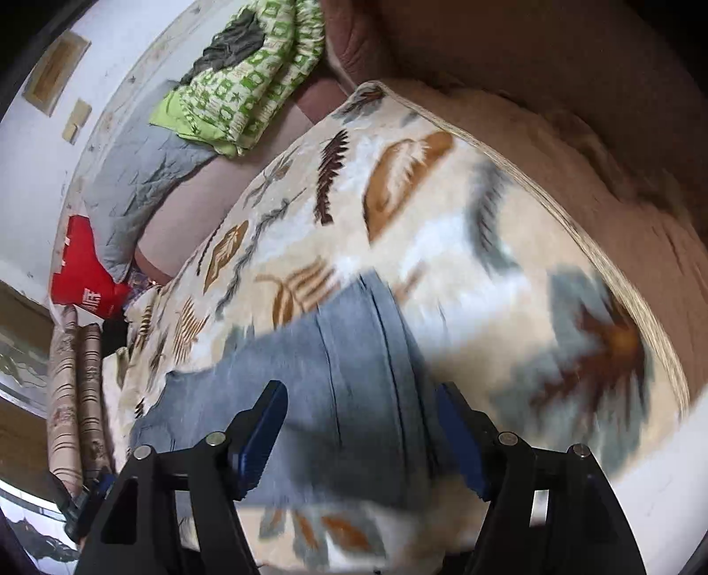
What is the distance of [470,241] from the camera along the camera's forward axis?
198 millimetres

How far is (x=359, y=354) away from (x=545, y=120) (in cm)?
31.9

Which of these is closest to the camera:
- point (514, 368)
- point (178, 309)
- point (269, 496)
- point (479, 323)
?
point (514, 368)

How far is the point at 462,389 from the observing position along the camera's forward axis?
0.535ft

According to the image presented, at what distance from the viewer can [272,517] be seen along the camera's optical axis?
0.200 meters

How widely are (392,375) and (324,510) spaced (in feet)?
0.429

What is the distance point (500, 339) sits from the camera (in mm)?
160

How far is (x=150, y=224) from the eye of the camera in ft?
1.935

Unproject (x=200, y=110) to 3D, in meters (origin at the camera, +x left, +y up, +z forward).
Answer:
(0.332, 0.420, 0.378)

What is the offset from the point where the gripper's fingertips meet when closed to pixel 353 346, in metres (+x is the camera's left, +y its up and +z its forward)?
(0.005, 0.008, 0.085)

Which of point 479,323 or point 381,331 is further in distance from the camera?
point 381,331

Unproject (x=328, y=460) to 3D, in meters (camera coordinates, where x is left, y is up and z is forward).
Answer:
(0.024, -0.117, 0.189)

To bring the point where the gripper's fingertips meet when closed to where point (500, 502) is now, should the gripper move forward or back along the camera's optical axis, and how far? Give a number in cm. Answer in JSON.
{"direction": "back", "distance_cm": 8.2}

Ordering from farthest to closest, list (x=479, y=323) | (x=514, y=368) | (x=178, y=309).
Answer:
(x=178, y=309), (x=479, y=323), (x=514, y=368)

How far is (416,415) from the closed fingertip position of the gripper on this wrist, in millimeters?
65

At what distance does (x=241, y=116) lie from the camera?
398 millimetres

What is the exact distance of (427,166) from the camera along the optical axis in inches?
9.81

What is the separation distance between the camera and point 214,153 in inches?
19.63

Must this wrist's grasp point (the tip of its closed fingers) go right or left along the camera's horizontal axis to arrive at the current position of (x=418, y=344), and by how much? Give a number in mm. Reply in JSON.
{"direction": "right", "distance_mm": 42}

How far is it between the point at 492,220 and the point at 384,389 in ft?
0.517

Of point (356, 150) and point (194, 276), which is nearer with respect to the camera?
point (356, 150)

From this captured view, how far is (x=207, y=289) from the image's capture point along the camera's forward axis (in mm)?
457

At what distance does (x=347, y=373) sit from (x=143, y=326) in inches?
30.73

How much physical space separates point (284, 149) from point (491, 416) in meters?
0.641

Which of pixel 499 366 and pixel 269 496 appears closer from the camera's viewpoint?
pixel 499 366

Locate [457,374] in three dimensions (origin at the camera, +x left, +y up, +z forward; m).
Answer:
(-0.065, -0.042, 0.168)

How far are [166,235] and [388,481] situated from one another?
803mm
